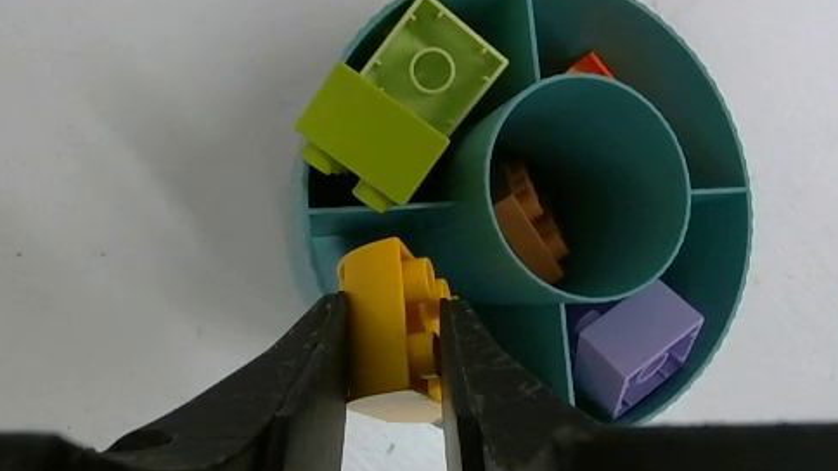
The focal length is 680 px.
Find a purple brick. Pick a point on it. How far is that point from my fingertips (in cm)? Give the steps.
Where the fingertips would meet: at (392, 312), depth ≈ 14.9 cm
Purple brick: at (631, 348), depth ≈ 19.3 cm
Forward = object depth − fingertip depth = 19.3 − 14.9 = 4.4 cm
Right of the fingertips ≈ 6.6 cm
Down from the fingertips ≈ 1.5 cm
Distance = √(forward² + right² + down²) = √(4.4² + 6.6² + 1.5²) = 8.1 cm
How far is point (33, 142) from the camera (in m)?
0.25
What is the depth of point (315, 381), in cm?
10.3
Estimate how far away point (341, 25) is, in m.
0.29
